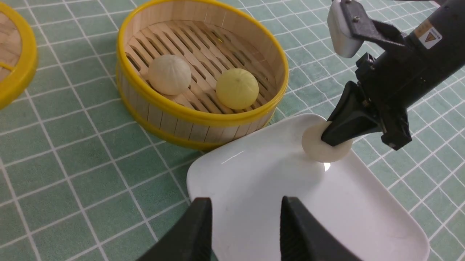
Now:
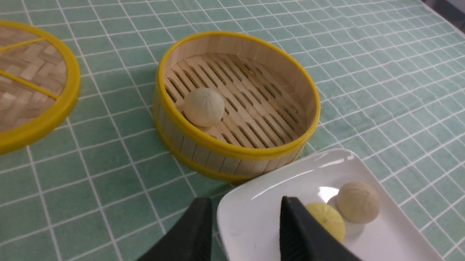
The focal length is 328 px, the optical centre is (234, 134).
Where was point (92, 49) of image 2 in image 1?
[48, 18]
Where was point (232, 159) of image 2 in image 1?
[200, 125]
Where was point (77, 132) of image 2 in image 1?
[37, 104]
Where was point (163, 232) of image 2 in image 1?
[133, 201]
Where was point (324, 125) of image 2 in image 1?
[294, 92]
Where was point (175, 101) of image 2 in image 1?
[139, 70]
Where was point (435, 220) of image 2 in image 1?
[402, 179]
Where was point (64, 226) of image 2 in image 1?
[29, 197]
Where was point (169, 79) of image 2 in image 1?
[132, 47]
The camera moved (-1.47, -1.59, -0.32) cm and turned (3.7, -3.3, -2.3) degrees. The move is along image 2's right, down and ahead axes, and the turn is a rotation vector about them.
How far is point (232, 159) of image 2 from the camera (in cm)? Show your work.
In image 1: (200, 125)
Lens distortion: small
With the camera's turn undone = (200, 125) rotated by (-3.7, 3.3, 2.3) degrees = (219, 145)
Shift in y = 145 - 159 = -14 px
Pixels from centre = 145 - 134 = 11 px
Depth = (focal length · move down - pixels from centre · move ahead) / shift = (328 · (-1.59) - 11 · (-0.32)) / (-14) = (-521.52 - (-3.52)) / (-14) = -518 / (-14) = 37.0 cm
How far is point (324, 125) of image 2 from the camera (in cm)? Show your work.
In image 1: (294, 92)
Lens distortion: small
With the camera's turn undone = (294, 92) rotated by (-3.7, 3.3, 2.3) degrees = (315, 116)
Shift in x = 315 - 324 = -9 px, too small to triangulate
Estimated depth ≈ 52.0 cm
